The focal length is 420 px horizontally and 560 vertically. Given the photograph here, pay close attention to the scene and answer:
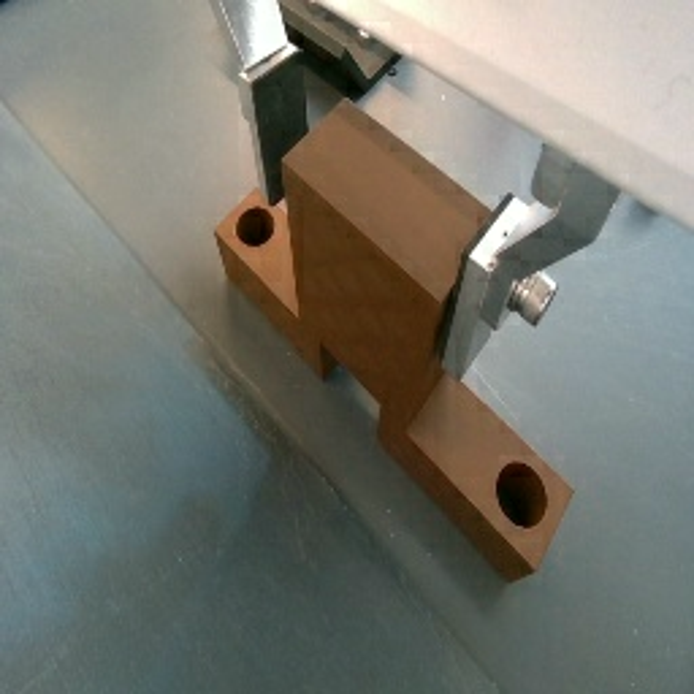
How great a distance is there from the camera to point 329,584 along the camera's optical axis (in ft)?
0.55

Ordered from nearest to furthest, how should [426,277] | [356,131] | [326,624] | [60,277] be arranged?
[426,277], [356,131], [326,624], [60,277]

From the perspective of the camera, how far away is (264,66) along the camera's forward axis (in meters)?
0.13

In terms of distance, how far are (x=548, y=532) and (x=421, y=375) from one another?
0.07m

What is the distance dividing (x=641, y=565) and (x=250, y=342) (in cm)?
19.3

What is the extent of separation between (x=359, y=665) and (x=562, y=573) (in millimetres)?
91

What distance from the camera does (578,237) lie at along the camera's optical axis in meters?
0.09

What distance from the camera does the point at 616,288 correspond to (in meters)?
0.23

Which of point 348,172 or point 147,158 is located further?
point 147,158

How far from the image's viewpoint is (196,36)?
0.32 meters

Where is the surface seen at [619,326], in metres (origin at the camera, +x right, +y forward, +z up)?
(0.150, 0.224, 0.008)

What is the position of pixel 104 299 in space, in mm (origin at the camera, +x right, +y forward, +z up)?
(-118, 212, 18)

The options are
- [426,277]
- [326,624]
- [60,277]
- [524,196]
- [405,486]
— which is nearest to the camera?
[426,277]

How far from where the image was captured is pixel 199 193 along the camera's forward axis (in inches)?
10.16

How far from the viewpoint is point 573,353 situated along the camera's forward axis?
218mm

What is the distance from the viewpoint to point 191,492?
0.18 meters

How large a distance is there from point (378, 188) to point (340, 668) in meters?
0.13

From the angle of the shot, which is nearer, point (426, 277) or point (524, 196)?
point (426, 277)

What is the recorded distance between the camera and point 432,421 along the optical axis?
0.563 ft

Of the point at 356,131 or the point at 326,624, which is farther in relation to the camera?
the point at 326,624

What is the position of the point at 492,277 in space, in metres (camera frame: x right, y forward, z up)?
(0.037, 0.103, 0.013)

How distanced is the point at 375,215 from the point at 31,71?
0.32 meters

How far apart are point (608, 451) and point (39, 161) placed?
33.3 centimetres
